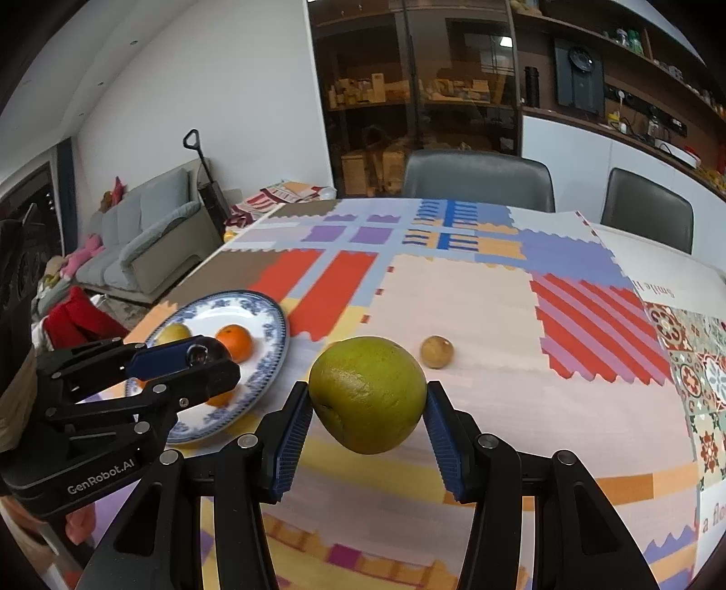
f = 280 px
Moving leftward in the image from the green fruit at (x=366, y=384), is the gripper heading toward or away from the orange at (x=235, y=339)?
toward
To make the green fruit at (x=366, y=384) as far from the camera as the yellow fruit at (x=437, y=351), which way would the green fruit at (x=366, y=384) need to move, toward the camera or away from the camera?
away from the camera
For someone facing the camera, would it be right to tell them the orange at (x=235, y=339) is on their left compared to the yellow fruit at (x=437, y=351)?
no
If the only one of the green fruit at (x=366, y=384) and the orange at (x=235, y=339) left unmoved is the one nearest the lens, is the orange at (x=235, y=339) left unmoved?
no
